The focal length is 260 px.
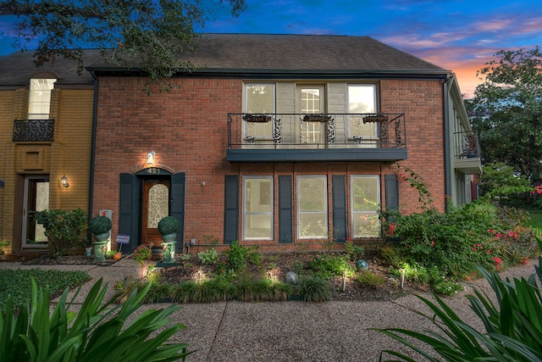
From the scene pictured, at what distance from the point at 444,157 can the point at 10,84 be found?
1377 centimetres

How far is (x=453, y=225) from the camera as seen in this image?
5.62 m

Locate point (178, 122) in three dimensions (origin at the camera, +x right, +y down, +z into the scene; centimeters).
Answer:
(-279, -176, 775)

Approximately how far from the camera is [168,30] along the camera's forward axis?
7.13 m

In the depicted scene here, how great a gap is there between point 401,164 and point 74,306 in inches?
337

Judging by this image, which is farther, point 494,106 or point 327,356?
point 494,106

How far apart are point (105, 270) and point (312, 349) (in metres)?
5.52

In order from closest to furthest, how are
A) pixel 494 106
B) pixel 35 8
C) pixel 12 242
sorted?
pixel 35 8
pixel 12 242
pixel 494 106

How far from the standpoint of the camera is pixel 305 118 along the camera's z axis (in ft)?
24.7

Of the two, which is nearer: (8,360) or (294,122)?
(8,360)

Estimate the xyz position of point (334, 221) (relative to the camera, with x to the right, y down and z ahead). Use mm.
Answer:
(1900, 1224, 7770)

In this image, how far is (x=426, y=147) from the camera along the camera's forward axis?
26.0 feet

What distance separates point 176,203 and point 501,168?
16.8 m

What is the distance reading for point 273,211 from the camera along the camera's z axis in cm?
779

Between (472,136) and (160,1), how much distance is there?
1040cm

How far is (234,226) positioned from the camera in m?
7.62

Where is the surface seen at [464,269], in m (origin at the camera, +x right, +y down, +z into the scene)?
(4.14, 1.88, 5.52)

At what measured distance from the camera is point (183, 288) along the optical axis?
4656 millimetres

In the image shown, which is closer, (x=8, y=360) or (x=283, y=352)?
(x=8, y=360)

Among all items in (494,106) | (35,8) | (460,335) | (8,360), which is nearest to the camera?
(8,360)

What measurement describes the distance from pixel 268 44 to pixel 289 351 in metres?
10.3

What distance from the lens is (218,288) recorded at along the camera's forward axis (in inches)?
184

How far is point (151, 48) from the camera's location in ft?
23.6
